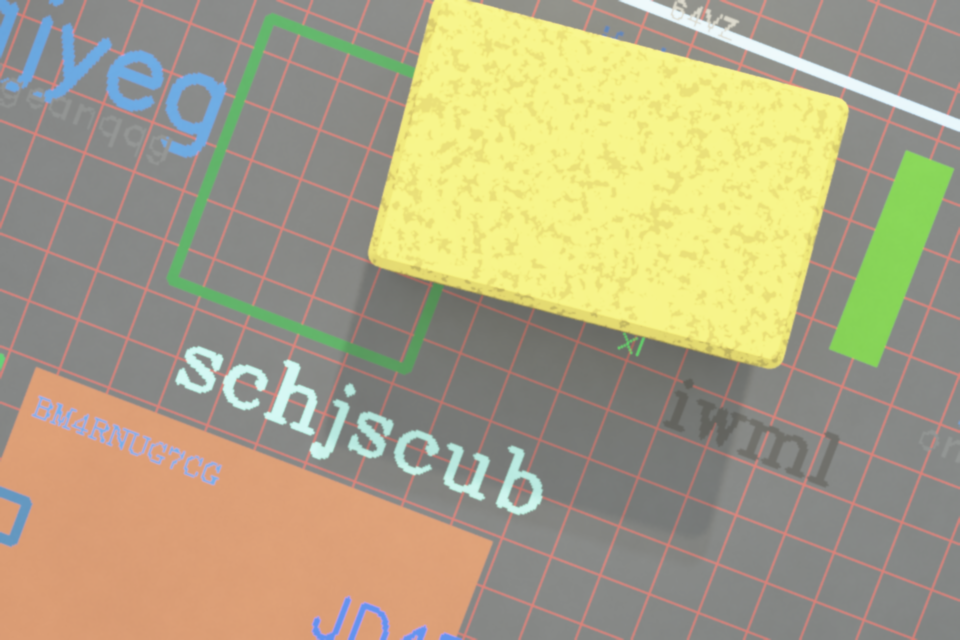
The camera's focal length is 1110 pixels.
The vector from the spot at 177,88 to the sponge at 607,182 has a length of 104 millimetres.
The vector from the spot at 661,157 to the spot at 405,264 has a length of 55 millimetres.
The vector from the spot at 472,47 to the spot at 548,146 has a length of 25 millimetres.
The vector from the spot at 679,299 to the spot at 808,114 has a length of 45 millimetres.
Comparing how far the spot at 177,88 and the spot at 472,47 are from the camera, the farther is the spot at 177,88.
